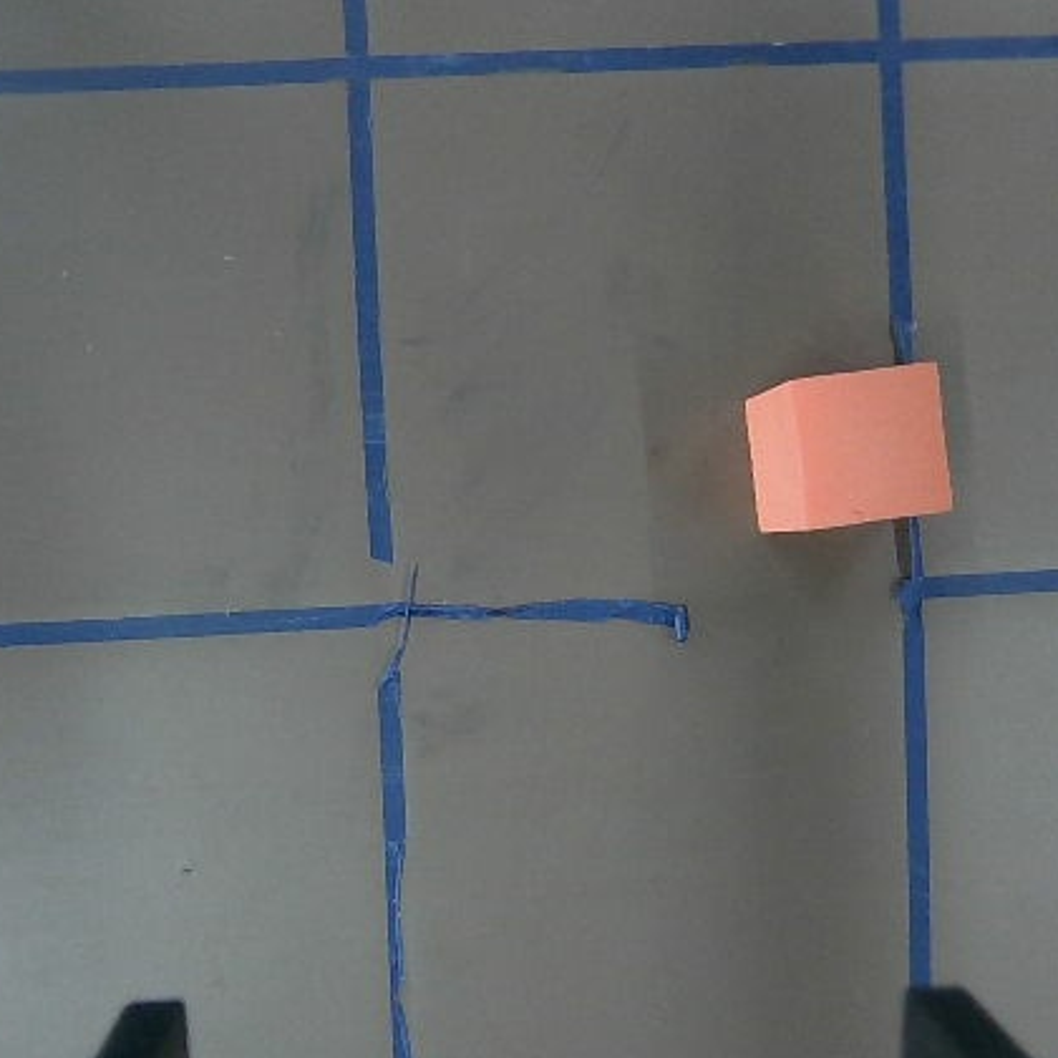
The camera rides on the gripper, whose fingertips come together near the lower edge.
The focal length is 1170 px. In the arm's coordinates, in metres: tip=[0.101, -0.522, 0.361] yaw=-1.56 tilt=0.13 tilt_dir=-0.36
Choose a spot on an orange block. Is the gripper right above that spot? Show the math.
Orange block: at (845, 447)
Spot straight below the gripper: (446, 749)
Error right in the image ≈ 0.157 m
Error up in the image ≈ 0.122 m
Image right, in the arm's axes = (cos(yaw), sin(yaw)) = (cos(-1.56), sin(-1.56)) = (0.011, -1.000)
Image up, in the arm's axes = (-sin(yaw), cos(yaw)) = (1.000, 0.011)
Move = error right · image right + error up · image up = 0.157 · (0.011, -1.000) + 0.122 · (1.000, 0.011) = (0.124, -0.156) m
Goal = tip + move = (0.101, -0.522) + (0.124, -0.156) = (0.225, -0.678) m
Length of the move = √(0.124² + (-0.156)²) = 0.199 m
Lined up (within 0.02 m)? 0.199 ≥ 0.02, so no
